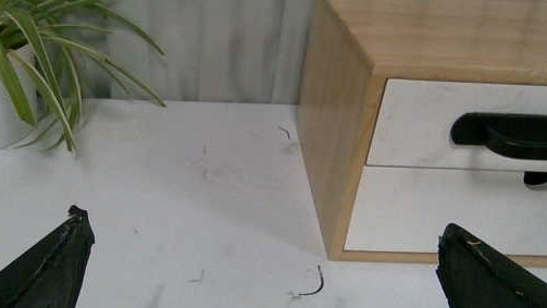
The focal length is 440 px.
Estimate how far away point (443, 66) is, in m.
0.318
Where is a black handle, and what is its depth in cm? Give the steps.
Pixel: (530, 137)
Edges: (508, 156), (510, 114)
Size in pixels = sqrt((510 - 508)^2 + (156 - 114)^2) = 42 px
Physical size: about 3.3 cm
Depth = focal length * physical size / size in pixels = 440 * 3.3 / 42 = 34.6 cm
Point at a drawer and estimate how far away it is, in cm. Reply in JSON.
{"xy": [419, 111], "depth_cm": 33.3}
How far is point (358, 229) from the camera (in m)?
0.400
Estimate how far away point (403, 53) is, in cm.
33.7
